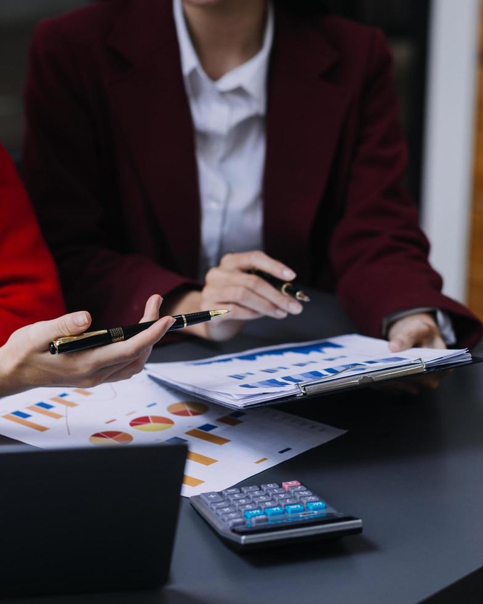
Pick the farther one: pixel (78, 96) or the calculator. -> pixel (78, 96)
Pick the farther one: the maroon blazer sleeve at pixel (80, 188) or the black pen with gold trim at pixel (125, 332). -> the maroon blazer sleeve
Pick the farther one: the clipboard metal clip at pixel (359, 378) or pixel (124, 454). -> the clipboard metal clip at pixel (359, 378)
Pick the farther one: pixel (250, 465) or pixel (278, 175). -> pixel (278, 175)
From the camera, how far is the bar chart printout at pixel (291, 368), in mm? No need to be exact. Don't use digits. -> one thousand twenty-two millimetres
The pen clip at pixel (76, 338) is how far from the camera, in mm? No need to be exact. Don't use digits. -> eight hundred ninety-eight millimetres
